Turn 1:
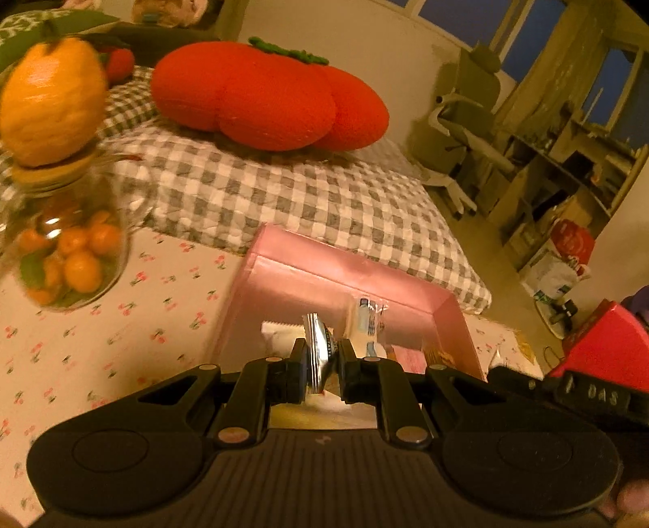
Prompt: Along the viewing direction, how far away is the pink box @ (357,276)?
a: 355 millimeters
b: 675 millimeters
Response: a

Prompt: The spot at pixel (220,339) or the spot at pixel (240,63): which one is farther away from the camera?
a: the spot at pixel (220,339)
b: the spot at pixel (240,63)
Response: b

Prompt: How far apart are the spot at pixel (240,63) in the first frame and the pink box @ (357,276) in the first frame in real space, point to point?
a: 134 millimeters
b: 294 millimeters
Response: b

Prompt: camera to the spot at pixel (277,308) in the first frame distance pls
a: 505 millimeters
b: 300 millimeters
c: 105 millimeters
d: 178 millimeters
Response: b

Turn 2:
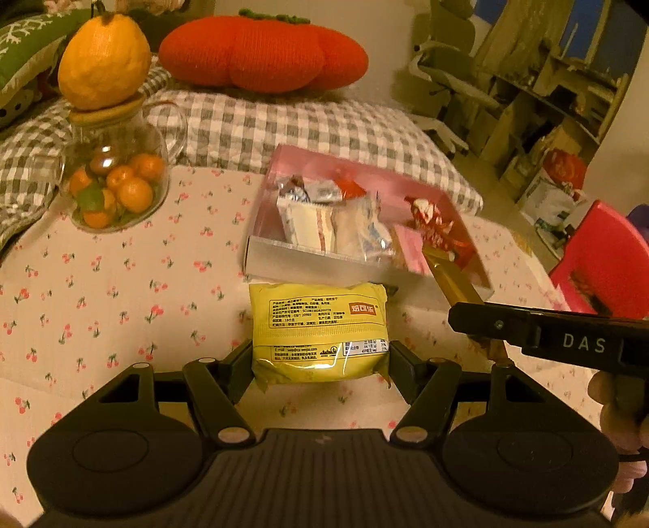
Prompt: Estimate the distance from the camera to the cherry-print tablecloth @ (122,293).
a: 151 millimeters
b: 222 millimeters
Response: b

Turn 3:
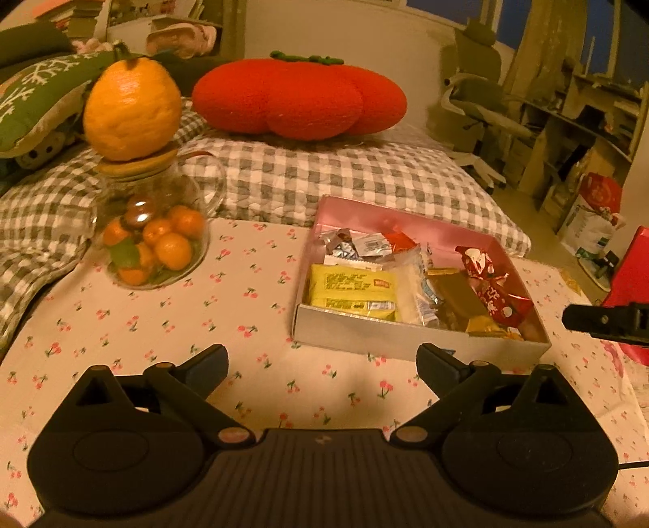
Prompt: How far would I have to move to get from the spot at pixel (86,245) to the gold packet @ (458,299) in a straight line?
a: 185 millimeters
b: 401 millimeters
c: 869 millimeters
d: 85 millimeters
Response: b

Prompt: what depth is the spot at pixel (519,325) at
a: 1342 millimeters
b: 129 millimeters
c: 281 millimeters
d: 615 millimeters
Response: c

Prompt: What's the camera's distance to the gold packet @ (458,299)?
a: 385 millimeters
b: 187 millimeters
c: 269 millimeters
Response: c

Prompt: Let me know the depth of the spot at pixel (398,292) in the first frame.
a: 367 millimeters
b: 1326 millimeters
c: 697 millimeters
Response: a

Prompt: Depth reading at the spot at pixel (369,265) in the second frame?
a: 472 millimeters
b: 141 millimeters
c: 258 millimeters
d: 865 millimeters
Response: c

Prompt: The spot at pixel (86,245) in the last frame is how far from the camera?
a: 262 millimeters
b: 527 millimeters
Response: a

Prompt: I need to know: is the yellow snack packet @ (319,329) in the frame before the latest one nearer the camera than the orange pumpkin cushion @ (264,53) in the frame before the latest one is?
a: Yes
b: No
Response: a

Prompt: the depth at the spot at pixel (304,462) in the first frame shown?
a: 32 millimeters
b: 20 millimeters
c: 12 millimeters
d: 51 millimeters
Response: d

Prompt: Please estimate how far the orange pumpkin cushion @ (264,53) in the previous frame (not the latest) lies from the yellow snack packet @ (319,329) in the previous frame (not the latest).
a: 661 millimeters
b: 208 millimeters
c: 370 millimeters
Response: c

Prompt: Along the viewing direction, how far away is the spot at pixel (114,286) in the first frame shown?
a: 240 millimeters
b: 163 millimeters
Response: a

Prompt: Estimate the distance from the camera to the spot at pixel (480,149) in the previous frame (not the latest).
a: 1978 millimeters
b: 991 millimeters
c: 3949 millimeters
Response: a

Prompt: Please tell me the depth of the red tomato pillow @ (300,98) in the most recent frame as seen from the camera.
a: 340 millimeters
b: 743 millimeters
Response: a

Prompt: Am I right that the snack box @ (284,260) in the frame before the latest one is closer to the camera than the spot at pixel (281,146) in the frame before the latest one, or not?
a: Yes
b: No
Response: a

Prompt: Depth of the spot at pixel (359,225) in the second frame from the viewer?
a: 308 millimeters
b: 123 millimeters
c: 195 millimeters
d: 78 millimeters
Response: a

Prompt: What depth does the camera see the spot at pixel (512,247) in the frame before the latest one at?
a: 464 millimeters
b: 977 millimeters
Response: a

